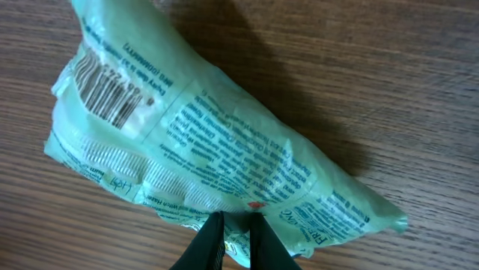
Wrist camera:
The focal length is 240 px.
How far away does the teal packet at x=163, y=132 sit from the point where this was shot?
Around 7.1 centimeters.
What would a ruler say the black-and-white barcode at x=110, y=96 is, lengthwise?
Around 2.1 centimeters.
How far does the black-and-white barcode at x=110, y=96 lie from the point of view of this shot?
Around 6.7 centimeters.
